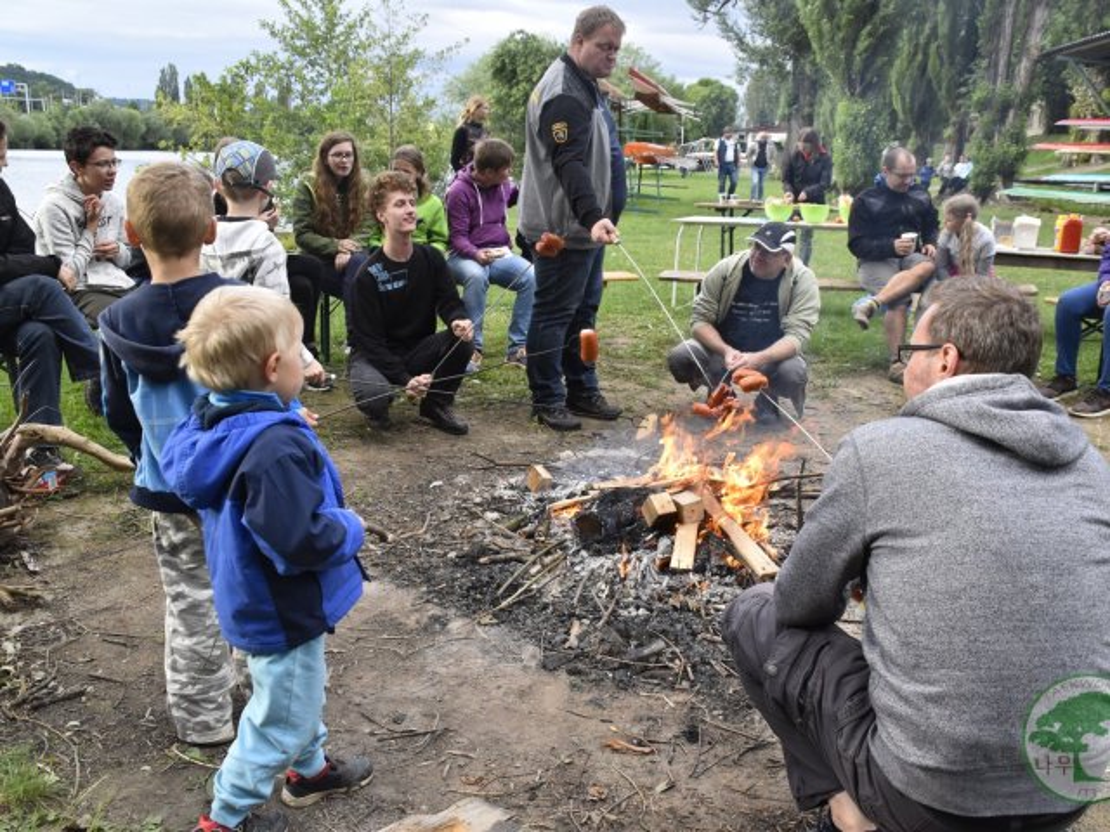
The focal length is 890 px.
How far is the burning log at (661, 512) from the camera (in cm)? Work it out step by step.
Opposite edges: (659, 491), (658, 528)
Real size ≈ 16.8 cm
Size in the image = √((659 - 658)² + (528 - 491)²) = 37 px
Depth = focal length × real size / size in the image = 890 × 16.8 / 37 = 404.1 cm
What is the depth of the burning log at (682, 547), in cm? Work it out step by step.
Opposite edges: (689, 523), (680, 572)
Real size ≈ 22.1 cm
Size in the image = √((689 - 680)² + (572 - 523)²) = 50 px
Depth = focal length × real size / size in the image = 890 × 22.1 / 50 = 393.4 cm
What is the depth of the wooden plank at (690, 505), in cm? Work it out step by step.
Opposite edges: (688, 490), (688, 524)
Real size ≈ 15.5 cm
Size in the image = 524 - 490 = 34 px
Depth = focal length × real size / size in the image = 890 × 15.5 / 34 = 405.7 cm
